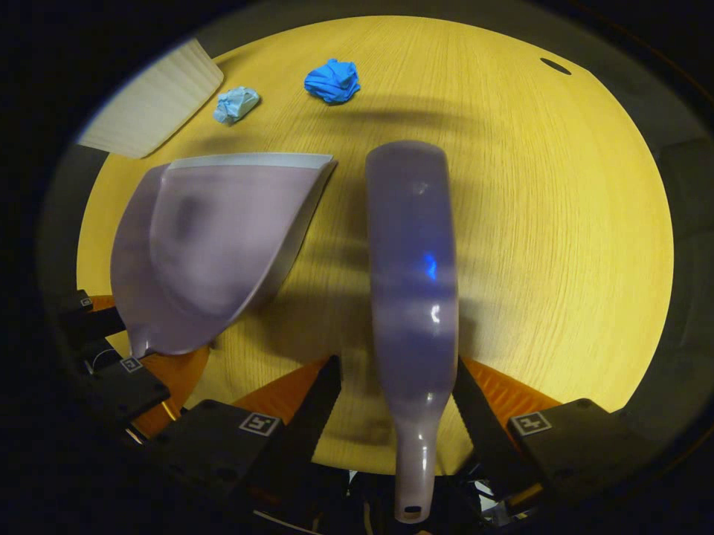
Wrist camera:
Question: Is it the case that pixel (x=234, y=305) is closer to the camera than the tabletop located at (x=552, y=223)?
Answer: no

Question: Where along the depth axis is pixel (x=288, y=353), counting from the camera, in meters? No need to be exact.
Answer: Its depth is about 0.14 meters.

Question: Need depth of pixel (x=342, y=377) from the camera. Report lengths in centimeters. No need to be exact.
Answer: It's about 14 centimeters away.

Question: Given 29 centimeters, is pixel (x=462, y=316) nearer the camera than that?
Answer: yes

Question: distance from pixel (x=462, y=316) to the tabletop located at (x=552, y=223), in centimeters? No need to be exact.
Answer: approx 9 centimeters

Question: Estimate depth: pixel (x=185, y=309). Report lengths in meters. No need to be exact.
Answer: It's about 0.16 meters away.

